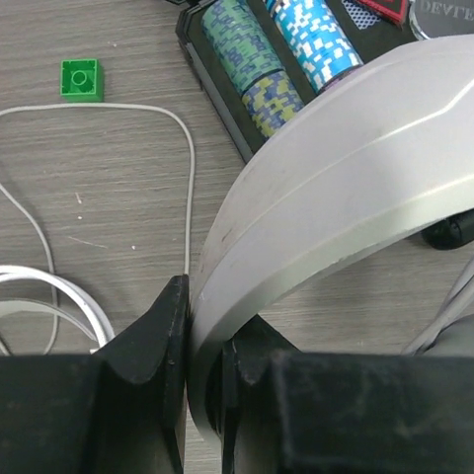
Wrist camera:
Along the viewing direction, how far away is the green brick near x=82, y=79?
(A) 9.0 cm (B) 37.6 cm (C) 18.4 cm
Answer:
(B) 37.6 cm
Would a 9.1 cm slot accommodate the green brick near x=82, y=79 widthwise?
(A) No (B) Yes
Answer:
(B) Yes
